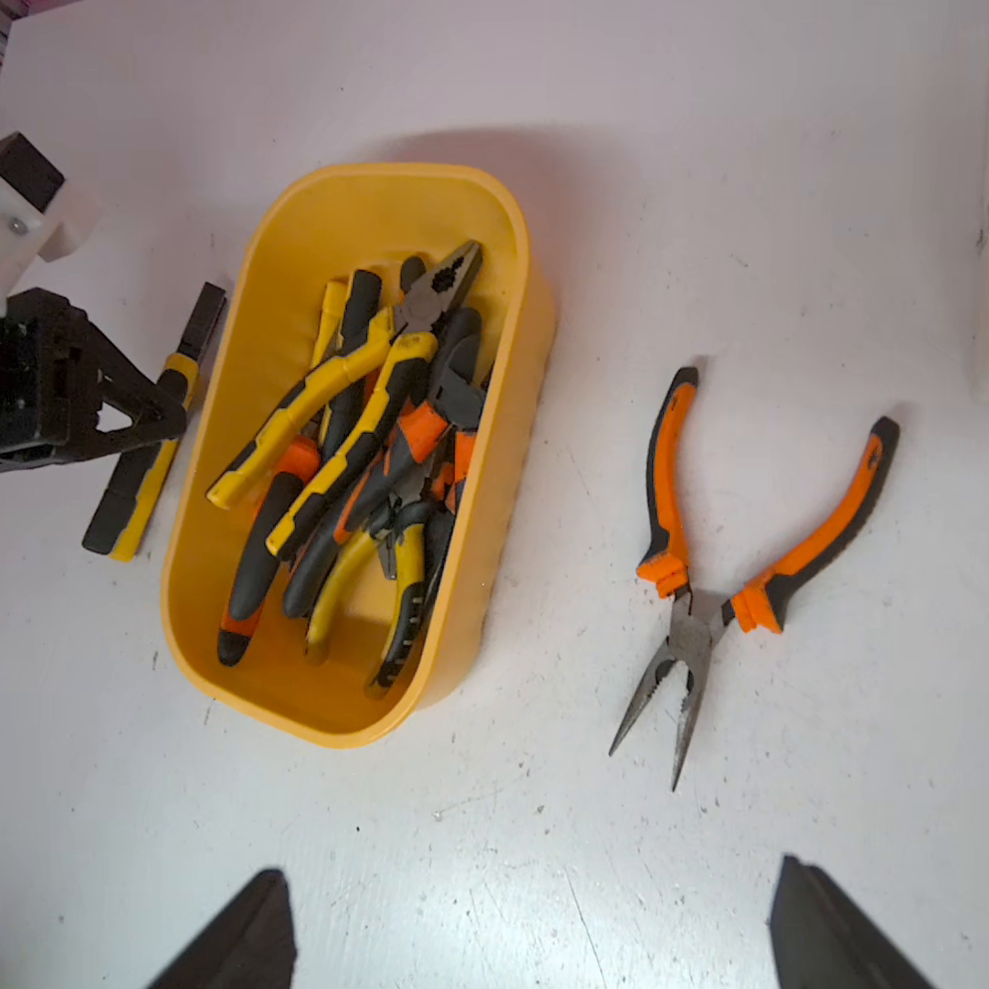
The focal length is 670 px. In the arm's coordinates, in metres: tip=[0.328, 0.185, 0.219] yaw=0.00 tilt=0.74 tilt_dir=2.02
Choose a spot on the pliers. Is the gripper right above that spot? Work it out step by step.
Pliers: pixel (759, 605)
Spot straight below the gripper: (738, 747)
Gap right in the image ≈ 0.013 m
Gap up in the image ≈ 0.055 m
Image right, in the arm's axes = (cos(yaw), sin(yaw)) = (cos(0.00), sin(0.00)) = (1.000, 0.000)
Image up, in the arm's axes = (-sin(yaw), cos(yaw)) = (0.000, 1.000)
Move = gap right · image right + gap up · image up = 0.013 · (1.000, 0.000) + 0.055 · (0.000, 1.000) = (0.013, 0.055) m
Target = tip + move = (0.328, 0.185) + (0.013, 0.055) = (0.341, 0.240) m
Distance to move = √(0.013² + 0.055²) = 0.057 m
Lined up (within 0.02 m)? 0.057 ≥ 0.02, so no
